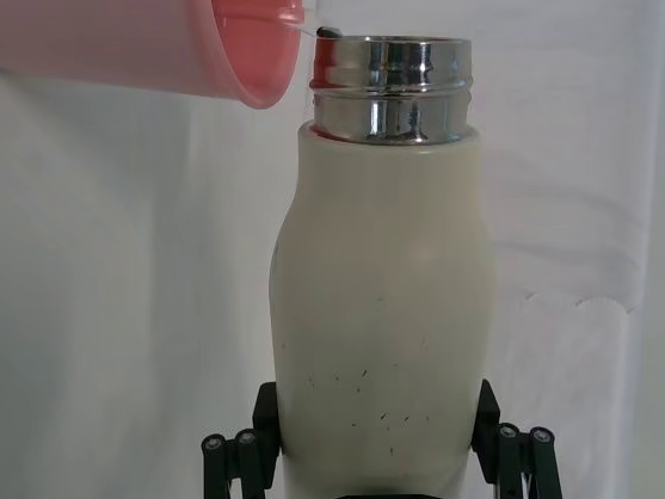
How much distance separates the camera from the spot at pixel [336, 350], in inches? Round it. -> 5 in
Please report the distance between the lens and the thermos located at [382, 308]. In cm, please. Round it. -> 11 cm
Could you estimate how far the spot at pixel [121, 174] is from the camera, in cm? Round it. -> 20 cm
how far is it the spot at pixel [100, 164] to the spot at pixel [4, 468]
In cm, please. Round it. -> 11 cm
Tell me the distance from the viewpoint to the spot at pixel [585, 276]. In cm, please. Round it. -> 36 cm
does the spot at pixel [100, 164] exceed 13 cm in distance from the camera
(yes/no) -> yes
